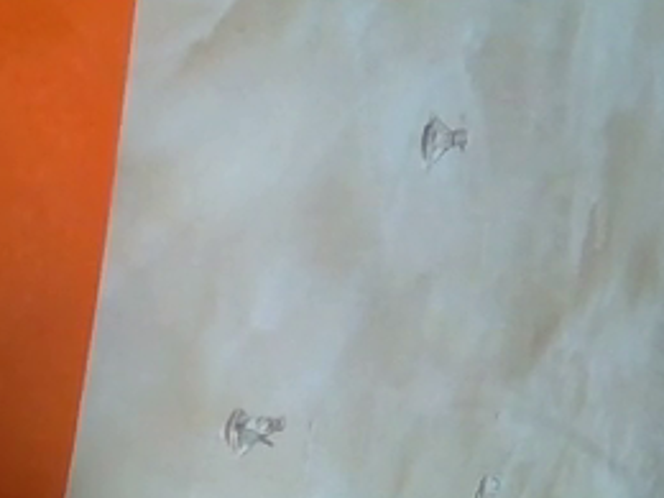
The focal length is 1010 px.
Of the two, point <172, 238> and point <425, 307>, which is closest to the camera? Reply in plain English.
Should be point <172, 238>.
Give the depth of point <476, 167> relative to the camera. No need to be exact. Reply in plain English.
It's roughly 0.16 metres from the lens.
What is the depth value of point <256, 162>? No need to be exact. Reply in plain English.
Roughly 0.11 metres.
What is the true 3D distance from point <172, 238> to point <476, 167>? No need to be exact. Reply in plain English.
About 0.07 metres apart.
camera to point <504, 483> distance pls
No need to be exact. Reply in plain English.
It's 0.19 metres away.
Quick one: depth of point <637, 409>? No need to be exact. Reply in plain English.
Roughly 0.27 metres.
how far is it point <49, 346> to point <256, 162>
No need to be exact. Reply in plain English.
Around 0.03 metres.
